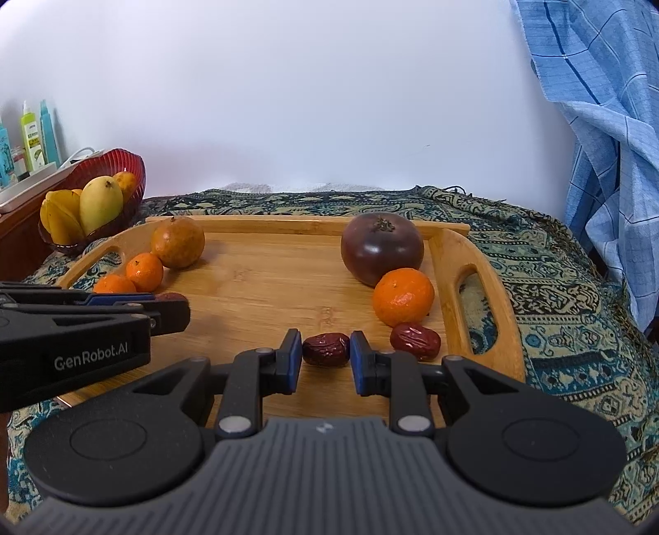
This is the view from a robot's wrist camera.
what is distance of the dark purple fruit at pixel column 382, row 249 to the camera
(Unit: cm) ~21.5 centimetres
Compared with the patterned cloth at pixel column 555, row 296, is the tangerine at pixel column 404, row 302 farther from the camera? no
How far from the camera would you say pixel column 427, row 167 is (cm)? ~50.5 centimetres
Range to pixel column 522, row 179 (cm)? ~47.8 centimetres
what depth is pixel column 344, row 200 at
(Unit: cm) ~43.1 centimetres
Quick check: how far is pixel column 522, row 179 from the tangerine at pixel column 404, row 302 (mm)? ~475 millimetres
